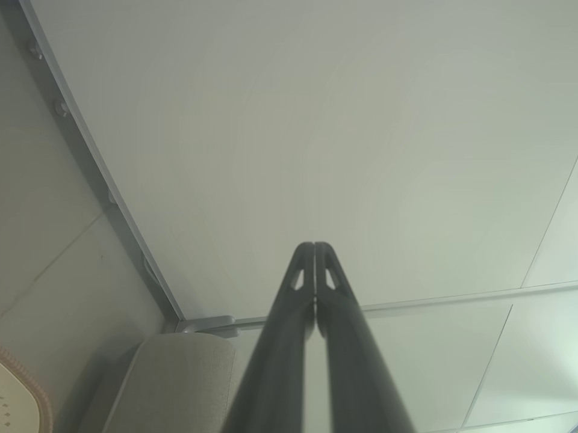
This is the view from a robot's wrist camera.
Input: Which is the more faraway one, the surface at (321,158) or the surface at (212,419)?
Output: the surface at (321,158)
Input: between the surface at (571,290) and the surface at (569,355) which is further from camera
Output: the surface at (569,355)
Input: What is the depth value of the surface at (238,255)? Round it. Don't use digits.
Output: thirty-four inches
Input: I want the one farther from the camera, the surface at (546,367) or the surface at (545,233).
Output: the surface at (546,367)
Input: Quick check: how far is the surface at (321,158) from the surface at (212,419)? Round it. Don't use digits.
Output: twenty-two inches
